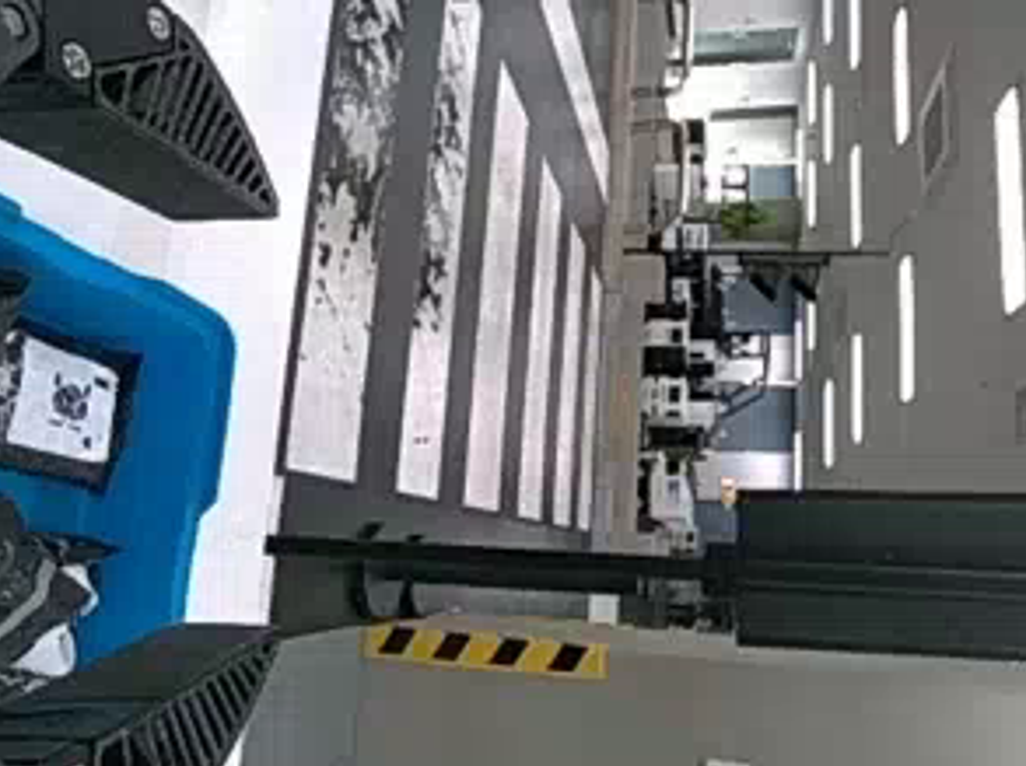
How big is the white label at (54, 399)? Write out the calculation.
Actual span ≈ 5.6 cm
Edge pixels: (18, 393), (115, 411)
Apparent span = √((115 - 18)² + (411 - 393)²) = 99 px
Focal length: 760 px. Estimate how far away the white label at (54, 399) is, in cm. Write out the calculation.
Depth = focal length · actual span / apparent span = 760 · 5.6 / 99 = 43.0 cm
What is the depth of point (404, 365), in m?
2.75
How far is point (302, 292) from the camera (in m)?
2.07
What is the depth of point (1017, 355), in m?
4.20
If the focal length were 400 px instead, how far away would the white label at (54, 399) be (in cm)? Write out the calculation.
Depth = focal length · actual span / apparent span = 400 · 5.6 / 99 = 22.6 cm
